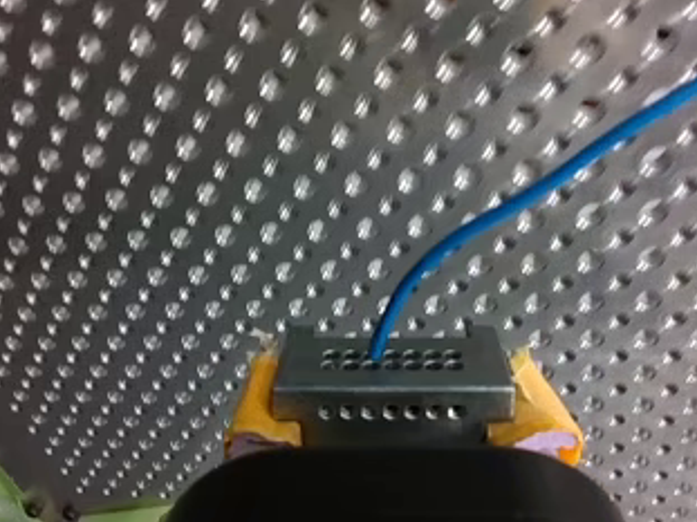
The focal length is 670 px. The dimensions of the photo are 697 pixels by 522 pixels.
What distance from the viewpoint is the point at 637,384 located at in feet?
0.901

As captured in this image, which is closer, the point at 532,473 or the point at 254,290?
the point at 532,473

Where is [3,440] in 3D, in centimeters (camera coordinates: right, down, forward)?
(-20.9, 10.9, 41.8)

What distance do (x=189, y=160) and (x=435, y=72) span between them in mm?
99

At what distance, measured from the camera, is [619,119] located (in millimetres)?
208

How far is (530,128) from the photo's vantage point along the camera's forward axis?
21.6cm

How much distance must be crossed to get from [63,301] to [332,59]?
0.604 feet

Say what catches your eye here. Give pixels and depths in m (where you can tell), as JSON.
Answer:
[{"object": "grey block", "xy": [395, 368], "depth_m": 0.119}, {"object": "blue cable", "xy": [574, 162]}]

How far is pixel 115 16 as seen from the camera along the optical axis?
0.741 feet

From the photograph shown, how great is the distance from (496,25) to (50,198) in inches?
7.47

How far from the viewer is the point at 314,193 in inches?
9.90

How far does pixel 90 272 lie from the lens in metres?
0.305

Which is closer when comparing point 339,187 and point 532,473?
point 532,473

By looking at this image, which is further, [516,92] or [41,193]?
[41,193]

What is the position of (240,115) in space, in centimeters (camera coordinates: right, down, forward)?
(-3.7, -5.0, 23.8)

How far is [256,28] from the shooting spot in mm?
217

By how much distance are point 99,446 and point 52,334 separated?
93mm

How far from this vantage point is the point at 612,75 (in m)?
0.200
